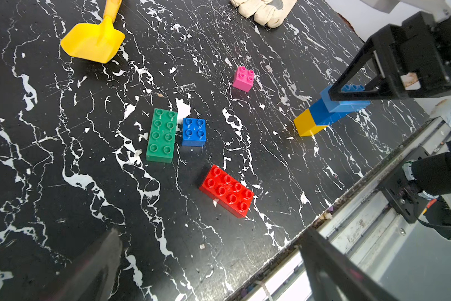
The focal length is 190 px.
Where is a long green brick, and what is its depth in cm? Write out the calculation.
Location: (161, 135)
Edge pixels: (158, 162), (165, 109)
Size in the image = √((165 − 158)² + (162 − 109)²) = 53 px
Actual size ≈ 6.6 cm
Depth = focal length × actual size ÷ size in the image = 190 × 6.6 ÷ 53 = 23.7 cm
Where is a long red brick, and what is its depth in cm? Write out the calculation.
Location: (227, 191)
Edge pixels: (206, 176), (249, 207)
Size in the image = √((249 − 206)² + (207 − 176)²) = 53 px
Actual size ≈ 6.3 cm
Depth = focal length × actual size ÷ size in the image = 190 × 6.3 ÷ 53 = 22.6 cm
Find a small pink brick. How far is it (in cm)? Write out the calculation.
Location: (243, 78)
Edge pixels: (239, 89), (248, 69)
Size in the image = √((248 − 239)² + (89 − 69)²) = 22 px
Actual size ≈ 3.7 cm
Depth = focal length × actual size ÷ size in the image = 190 × 3.7 ÷ 22 = 32.0 cm
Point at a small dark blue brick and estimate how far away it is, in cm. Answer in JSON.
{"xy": [193, 131], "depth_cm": 25.1}
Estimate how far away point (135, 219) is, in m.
0.206
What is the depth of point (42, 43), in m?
0.262
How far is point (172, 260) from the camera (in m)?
0.200
